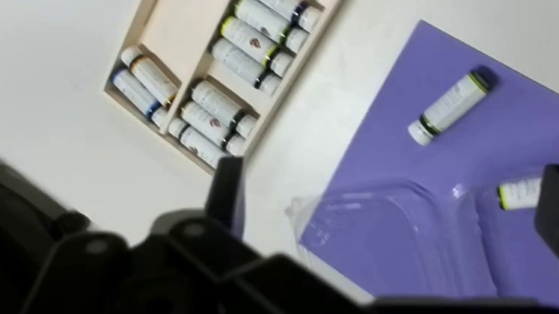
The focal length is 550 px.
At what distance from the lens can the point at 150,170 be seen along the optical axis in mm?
646

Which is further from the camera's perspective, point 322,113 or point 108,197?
point 108,197

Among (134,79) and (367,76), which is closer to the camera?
(367,76)

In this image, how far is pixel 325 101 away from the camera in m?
0.541

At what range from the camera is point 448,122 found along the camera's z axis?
0.481 metres

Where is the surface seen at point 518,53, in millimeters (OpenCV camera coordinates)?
(204, -89, 461)

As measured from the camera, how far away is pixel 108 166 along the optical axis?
669mm

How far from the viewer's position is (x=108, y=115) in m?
0.648

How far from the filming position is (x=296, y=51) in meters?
0.519

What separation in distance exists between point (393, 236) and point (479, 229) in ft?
0.266

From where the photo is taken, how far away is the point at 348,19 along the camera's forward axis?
1.673ft

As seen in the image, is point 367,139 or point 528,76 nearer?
point 528,76

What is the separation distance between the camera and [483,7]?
462 mm

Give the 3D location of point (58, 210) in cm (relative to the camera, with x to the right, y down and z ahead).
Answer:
(-28.4, 6.8, 71.9)

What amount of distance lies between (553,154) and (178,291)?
1.421 ft

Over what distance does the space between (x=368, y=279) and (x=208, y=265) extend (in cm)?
47.7

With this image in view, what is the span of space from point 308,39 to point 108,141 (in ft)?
0.952

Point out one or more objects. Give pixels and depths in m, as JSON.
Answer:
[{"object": "bottle", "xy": [450, 108], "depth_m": 0.473}, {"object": "container", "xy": [510, 253], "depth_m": 0.498}]
